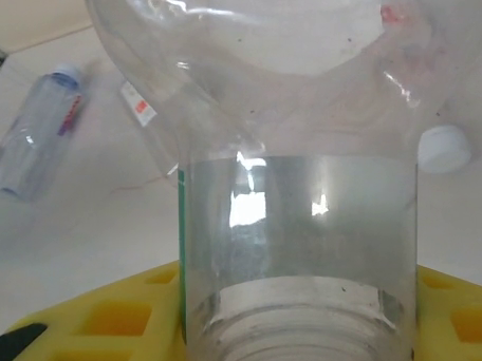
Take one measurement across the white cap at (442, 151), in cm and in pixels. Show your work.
Real size ~ 3.0 cm
Edge pixels: (438, 127), (447, 173)
Size in the image = sqrt((447 - 438)**2 + (173 - 127)**2) = 47 px
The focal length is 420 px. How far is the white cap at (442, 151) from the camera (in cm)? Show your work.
Depth = focal length * real size / size in the image = 420 * 3.0 / 47 = 26.8 cm
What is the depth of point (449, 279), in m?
0.08
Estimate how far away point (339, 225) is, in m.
0.06
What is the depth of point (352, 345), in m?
0.06
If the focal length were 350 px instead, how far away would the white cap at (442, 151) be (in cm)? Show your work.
Depth = focal length * real size / size in the image = 350 * 3.0 / 47 = 22.3 cm
